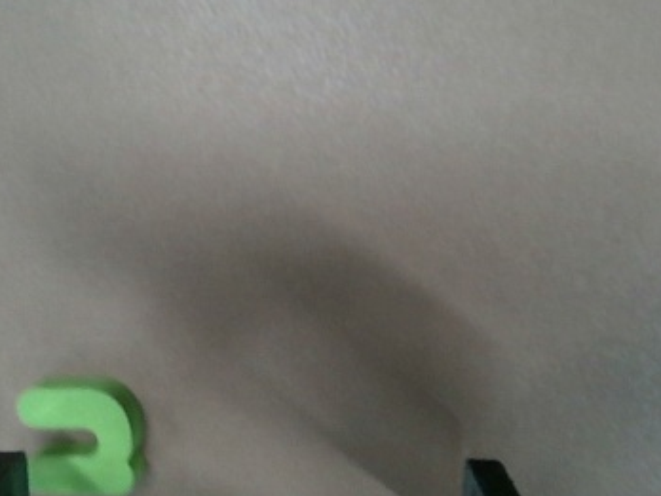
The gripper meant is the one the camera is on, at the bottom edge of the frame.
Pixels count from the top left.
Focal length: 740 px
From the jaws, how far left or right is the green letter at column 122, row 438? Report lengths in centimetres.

left: 2.6

